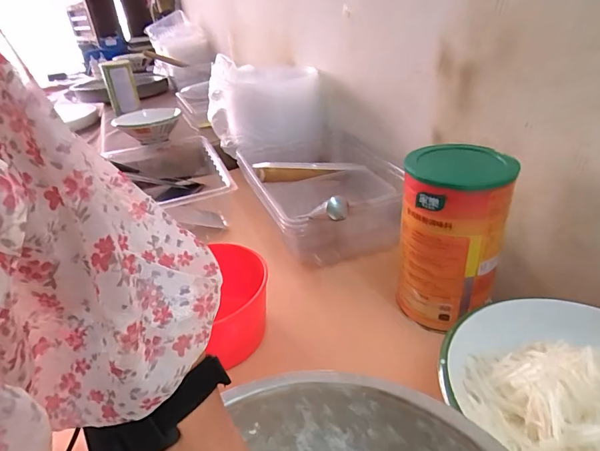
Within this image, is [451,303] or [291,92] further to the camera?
[291,92]

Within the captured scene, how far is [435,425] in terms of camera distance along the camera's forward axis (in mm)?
328

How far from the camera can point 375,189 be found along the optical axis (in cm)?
77.6

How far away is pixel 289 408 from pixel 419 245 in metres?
0.250

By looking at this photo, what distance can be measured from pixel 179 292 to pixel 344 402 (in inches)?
8.14

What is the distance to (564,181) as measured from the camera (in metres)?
0.489

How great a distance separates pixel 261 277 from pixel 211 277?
262mm

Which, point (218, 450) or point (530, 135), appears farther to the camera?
point (530, 135)

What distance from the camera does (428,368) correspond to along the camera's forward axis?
1.696 feet

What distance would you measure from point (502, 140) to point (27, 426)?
1.906ft

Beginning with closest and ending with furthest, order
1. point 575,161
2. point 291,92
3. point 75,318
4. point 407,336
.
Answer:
point 75,318 → point 575,161 → point 407,336 → point 291,92

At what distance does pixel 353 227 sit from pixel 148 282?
0.542 m

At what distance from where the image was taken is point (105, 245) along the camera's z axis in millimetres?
188

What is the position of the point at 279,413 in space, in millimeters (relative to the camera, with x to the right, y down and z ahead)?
(-20, 179, 376)

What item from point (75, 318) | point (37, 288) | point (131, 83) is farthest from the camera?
point (131, 83)

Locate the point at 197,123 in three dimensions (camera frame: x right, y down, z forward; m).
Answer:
(-0.331, -0.326, 1.271)

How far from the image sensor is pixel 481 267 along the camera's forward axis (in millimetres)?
483

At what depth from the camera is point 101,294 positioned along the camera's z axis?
0.647 ft

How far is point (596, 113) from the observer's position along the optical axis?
43.0 cm

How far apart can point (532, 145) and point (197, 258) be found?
0.457 meters

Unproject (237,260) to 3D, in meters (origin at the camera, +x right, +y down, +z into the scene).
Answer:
(-0.089, 0.050, 0.562)

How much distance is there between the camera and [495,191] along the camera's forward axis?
0.430 metres

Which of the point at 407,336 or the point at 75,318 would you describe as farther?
the point at 407,336
